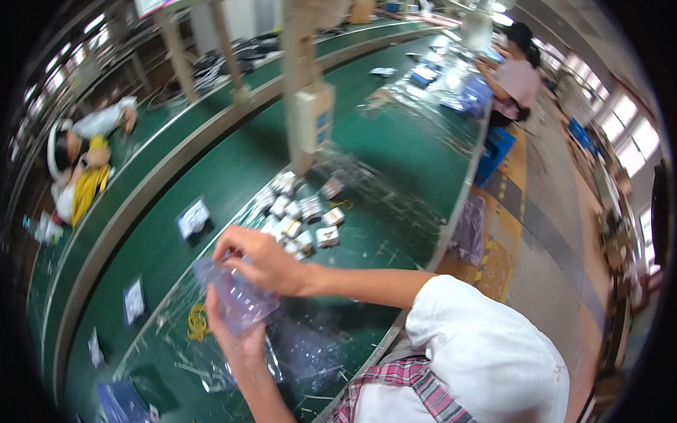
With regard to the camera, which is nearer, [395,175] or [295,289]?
[295,289]

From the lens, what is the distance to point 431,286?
29.8cm

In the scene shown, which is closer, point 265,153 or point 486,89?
point 265,153

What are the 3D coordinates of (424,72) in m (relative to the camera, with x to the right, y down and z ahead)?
(0.403, -0.647, 0.816)

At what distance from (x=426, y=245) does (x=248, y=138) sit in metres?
0.536

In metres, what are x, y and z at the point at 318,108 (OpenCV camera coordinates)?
(-0.030, -0.159, 0.311)

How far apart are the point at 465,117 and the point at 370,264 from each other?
72.5 cm

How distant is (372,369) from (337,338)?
0.439ft

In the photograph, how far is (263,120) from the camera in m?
0.592

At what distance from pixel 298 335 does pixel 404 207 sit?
0.360 metres

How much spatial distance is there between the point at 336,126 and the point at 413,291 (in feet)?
1.559

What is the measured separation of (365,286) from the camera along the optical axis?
29.4cm

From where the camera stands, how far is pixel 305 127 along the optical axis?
351 millimetres

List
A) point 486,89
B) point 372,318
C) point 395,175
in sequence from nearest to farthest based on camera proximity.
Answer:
point 372,318 → point 395,175 → point 486,89

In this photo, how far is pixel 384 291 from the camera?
0.984 ft

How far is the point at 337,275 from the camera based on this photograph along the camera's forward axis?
0.293m

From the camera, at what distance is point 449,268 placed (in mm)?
1161

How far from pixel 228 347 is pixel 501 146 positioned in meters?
1.698

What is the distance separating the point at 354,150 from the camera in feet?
1.836

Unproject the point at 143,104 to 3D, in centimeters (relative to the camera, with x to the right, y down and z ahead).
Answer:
(-95.6, -53.5, 66.1)

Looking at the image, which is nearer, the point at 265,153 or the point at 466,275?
the point at 265,153

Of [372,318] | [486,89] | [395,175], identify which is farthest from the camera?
[486,89]

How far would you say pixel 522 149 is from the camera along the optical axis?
1665 mm
